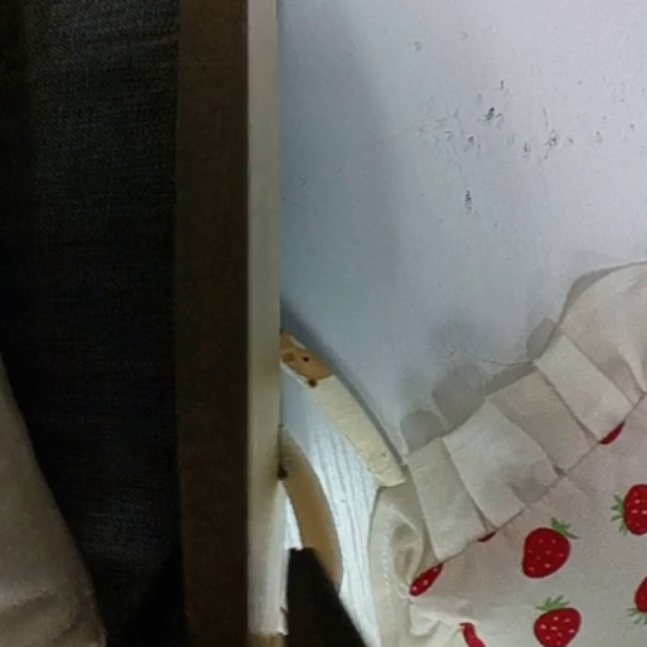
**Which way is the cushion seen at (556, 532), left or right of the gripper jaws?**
I'd say right.

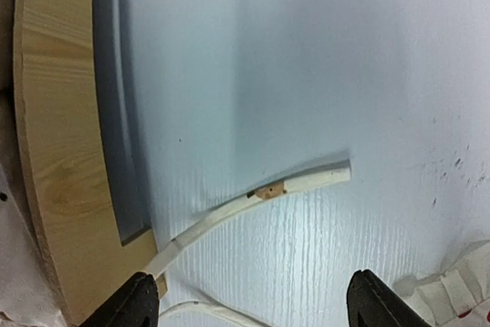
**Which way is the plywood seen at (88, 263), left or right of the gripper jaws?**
I'd say left.

